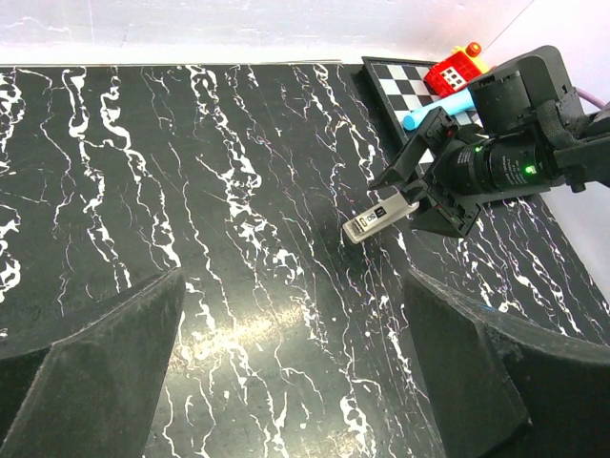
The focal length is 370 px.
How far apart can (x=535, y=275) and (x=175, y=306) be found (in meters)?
0.674

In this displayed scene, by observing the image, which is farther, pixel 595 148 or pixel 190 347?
pixel 190 347

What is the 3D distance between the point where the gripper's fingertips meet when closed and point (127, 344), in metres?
0.069

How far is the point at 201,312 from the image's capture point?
0.413 m

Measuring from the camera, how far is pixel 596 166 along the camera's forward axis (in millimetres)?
286

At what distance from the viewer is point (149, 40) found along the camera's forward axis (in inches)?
20.11

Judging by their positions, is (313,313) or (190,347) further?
(313,313)

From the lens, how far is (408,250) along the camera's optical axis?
555 mm

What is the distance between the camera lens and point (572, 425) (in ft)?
0.216

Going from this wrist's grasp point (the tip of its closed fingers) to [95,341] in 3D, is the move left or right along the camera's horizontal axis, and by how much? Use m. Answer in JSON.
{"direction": "left", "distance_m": 0.043}

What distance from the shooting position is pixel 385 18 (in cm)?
64.7

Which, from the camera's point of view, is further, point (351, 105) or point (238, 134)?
point (351, 105)

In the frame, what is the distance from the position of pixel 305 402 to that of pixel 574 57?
761 millimetres

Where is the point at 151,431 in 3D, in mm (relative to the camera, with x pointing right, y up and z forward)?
(-44, -60, 111)

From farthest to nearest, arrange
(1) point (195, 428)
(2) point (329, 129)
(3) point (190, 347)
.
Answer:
(2) point (329, 129), (3) point (190, 347), (1) point (195, 428)

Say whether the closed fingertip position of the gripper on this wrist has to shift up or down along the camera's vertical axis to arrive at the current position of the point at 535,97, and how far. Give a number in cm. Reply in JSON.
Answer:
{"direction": "up", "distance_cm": 13.4}

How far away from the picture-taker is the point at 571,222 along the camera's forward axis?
2.350ft

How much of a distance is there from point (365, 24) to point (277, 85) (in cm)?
19.9

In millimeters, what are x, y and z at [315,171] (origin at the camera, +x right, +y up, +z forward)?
(26, 90, 553)

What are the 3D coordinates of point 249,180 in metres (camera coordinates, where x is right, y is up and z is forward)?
(-0.066, 0.069, 0.504)

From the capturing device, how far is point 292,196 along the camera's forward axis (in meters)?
0.519

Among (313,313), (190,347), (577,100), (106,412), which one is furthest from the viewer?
(313,313)

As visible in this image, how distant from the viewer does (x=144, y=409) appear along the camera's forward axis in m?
0.106

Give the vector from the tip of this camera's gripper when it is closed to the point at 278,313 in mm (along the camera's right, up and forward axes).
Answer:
(-21, -78, 295)

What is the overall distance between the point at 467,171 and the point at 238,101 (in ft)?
1.109

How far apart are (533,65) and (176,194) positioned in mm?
389

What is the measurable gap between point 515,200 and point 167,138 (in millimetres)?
622
